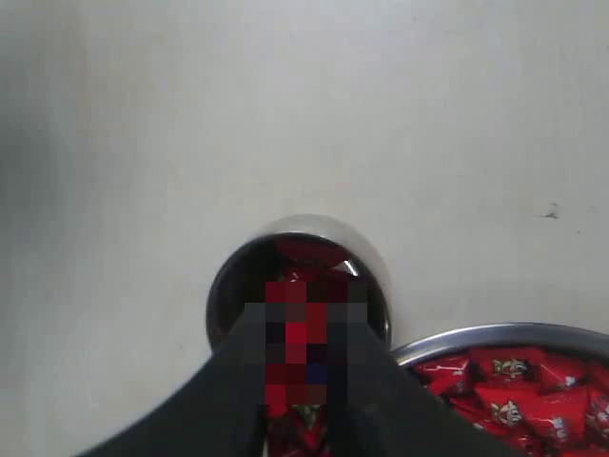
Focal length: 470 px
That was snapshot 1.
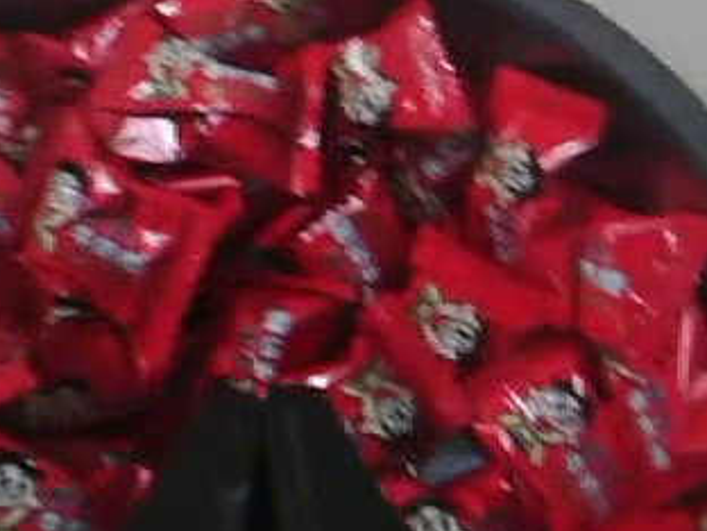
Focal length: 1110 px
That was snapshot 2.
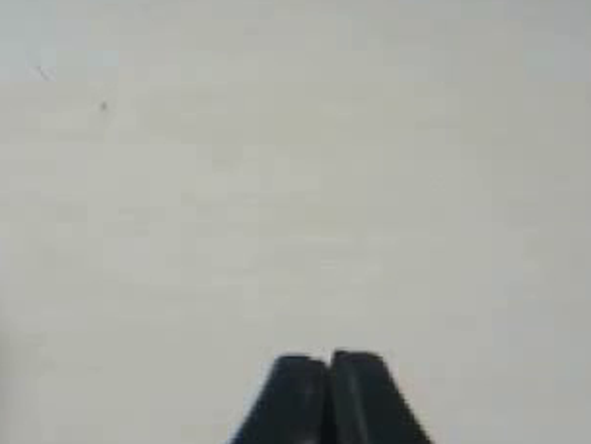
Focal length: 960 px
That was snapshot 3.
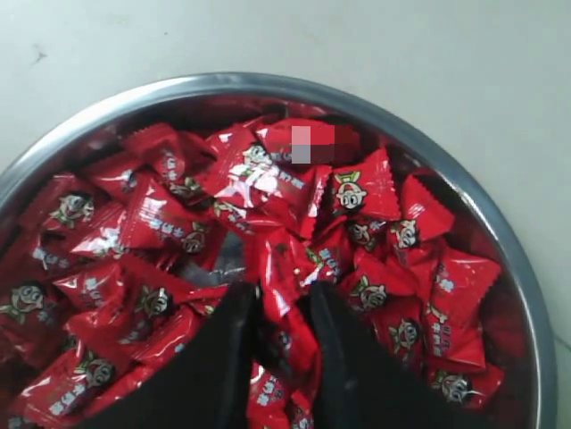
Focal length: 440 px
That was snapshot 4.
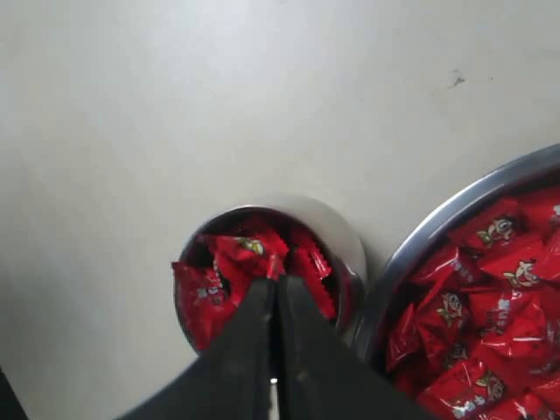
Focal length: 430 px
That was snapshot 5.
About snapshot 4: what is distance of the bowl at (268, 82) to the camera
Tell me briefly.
Somewhere near 16.3 cm.
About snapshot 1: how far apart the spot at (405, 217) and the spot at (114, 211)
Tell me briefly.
It's about 15.7 cm.
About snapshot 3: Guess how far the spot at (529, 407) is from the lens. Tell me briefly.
The spot at (529, 407) sits about 35.4 cm away.
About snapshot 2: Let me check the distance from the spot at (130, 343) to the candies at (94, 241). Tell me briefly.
roughly 2.2 cm
